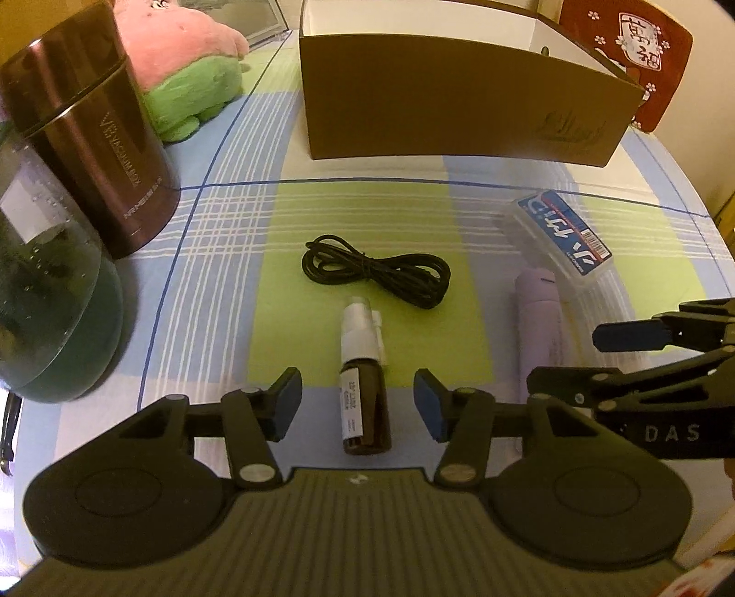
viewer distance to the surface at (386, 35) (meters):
0.19
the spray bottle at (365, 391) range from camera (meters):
0.15
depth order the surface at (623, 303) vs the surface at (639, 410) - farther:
surface at (623, 303)
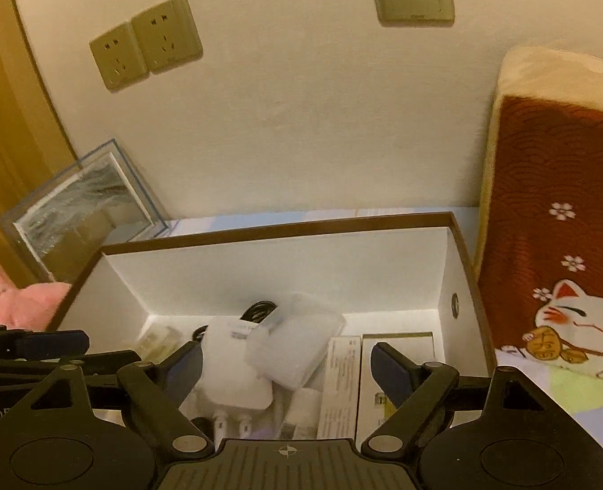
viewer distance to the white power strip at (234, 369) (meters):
0.25
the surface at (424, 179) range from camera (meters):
0.41
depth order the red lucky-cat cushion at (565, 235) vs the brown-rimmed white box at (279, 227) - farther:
brown-rimmed white box
